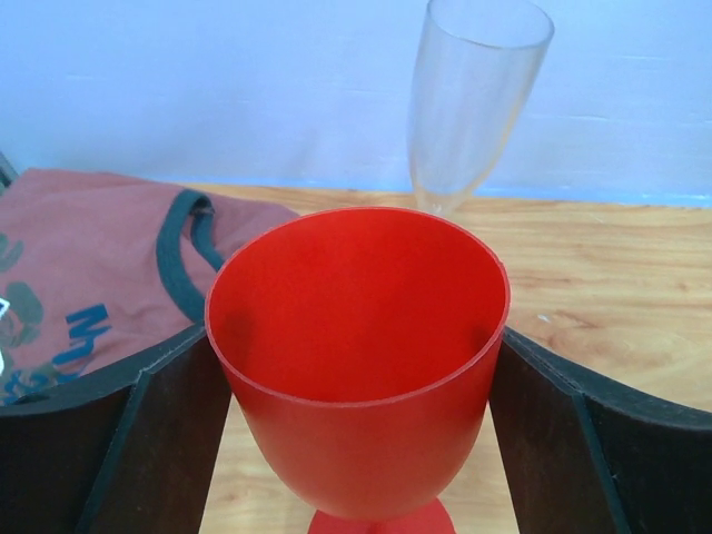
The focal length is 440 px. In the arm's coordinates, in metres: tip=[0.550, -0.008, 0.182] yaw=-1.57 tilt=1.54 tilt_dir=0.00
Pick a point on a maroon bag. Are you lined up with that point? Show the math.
Maroon bag: at (112, 258)
Where the gripper would land if lowered vertically: (354, 378)
Gap right in the picture ~ -0.170 m
Gap up in the picture ~ 0.113 m
Picture right, in the arm's axes = (cos(yaw), sin(yaw)) = (cos(-1.57), sin(-1.57)) = (0.001, -1.000)
Picture up, in the arm's axes = (-sin(yaw), cos(yaw)) = (1.000, 0.001)
Move = gap right * picture right + gap up * picture up = -0.170 * (0.001, -1.000) + 0.113 * (1.000, 0.001) = (0.113, 0.170) m
Goal = tip + move = (0.550, -0.008) + (0.113, 0.170) = (0.663, 0.162) m
Distance to move = sqrt(0.113**2 + 0.170**2) = 0.204 m
Lined up (within 0.02 m)? 0.204 >= 0.02, so no
